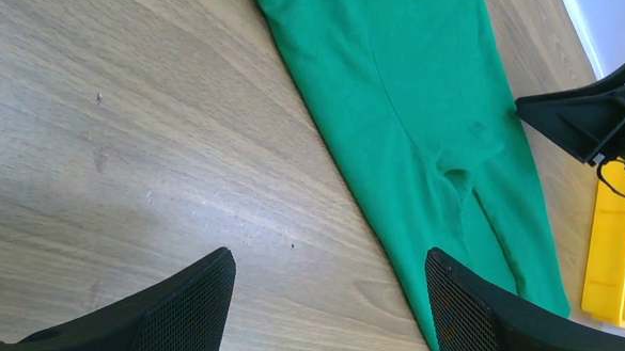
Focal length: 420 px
How far forward, along the gripper's axis, is the cloth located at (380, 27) from the tips of the jaws?
[A] 0.363 meters [B] 0.195 meters [C] 0.672 meters [D] 0.105 meters
B
How far across, left or right, is the cloth from the jaws?
[A] left: 0.031 meters [B] right: 0.031 meters
B
